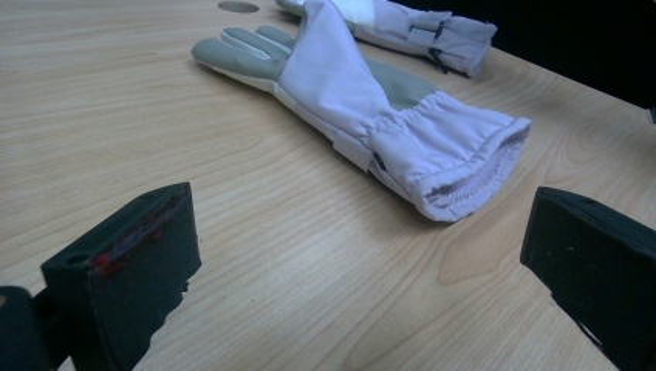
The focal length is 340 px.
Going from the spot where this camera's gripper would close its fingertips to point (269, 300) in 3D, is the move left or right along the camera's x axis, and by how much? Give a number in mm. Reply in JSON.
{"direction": "left", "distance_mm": 32}

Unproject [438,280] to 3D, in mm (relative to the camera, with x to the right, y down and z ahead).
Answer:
(50, 43, 152)

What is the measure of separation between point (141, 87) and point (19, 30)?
142 mm

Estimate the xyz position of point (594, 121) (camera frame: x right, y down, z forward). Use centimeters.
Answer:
(24.7, -6.0, 30.9)

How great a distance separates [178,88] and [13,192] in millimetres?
123

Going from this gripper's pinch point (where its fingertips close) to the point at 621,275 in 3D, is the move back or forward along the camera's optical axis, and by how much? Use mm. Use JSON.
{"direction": "back", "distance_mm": 51}

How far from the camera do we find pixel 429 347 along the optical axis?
5.03 inches

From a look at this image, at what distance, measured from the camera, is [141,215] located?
2.62 inches

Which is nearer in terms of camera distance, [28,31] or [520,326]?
[520,326]

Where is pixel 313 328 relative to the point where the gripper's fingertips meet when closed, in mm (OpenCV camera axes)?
(-15, 46, 13)

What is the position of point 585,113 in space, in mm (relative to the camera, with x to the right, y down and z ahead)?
(248, -70, 320)

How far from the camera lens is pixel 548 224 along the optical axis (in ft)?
0.26

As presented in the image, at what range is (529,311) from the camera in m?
0.15

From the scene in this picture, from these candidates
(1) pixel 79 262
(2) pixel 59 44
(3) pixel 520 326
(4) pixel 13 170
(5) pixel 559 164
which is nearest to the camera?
(1) pixel 79 262

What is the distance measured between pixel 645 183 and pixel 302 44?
0.27m

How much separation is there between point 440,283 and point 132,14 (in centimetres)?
38.6

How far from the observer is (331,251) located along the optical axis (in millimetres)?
155

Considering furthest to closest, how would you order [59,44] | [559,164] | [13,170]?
1. [59,44]
2. [559,164]
3. [13,170]

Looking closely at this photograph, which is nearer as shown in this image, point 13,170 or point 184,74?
point 13,170

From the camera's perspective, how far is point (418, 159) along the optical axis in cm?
17.1

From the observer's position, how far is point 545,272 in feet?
0.27

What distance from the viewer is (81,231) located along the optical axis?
0.14 metres

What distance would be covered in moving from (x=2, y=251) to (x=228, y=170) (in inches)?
3.81

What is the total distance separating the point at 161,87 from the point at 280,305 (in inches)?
7.57

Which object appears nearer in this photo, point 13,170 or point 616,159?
point 13,170

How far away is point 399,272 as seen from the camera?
15.2 centimetres

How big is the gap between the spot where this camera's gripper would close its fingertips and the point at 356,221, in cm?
5.9
